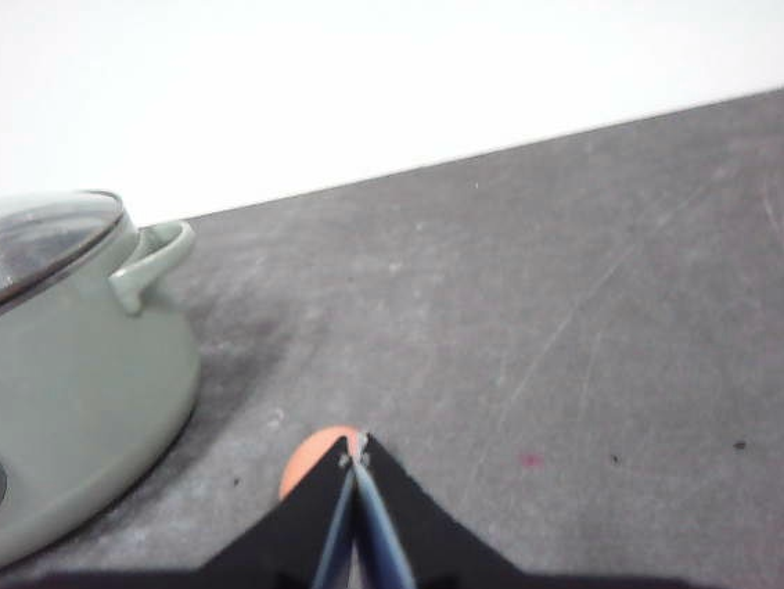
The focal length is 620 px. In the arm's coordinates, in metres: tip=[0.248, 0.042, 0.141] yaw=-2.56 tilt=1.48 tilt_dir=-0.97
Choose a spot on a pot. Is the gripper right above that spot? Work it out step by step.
Pot: pixel (50, 361)
Spot straight below the gripper: below the image
Gap right in the image ≈ -0.157 m
Gap up in the image ≈ 0.153 m
Image right, in the arm's axes = (cos(yaw), sin(yaw)) = (cos(-2.56), sin(-2.56)) = (-0.836, -0.549)
Image up, in the arm's axes = (-sin(yaw), cos(yaw)) = (0.549, -0.836)
Move = gap right × image right + gap up × image up = -0.157 × (-0.836, -0.549) + 0.153 × (0.549, -0.836) = (0.215, -0.042) m
Target = tip + move = (0.248, 0.042) + (0.215, -0.042) = (0.463, 0.000) m
Distance to move = √(0.215² + (-0.042)²) = 0.219 m
Lined up (within 0.02 m)? 0.219 ≥ 0.02, so no
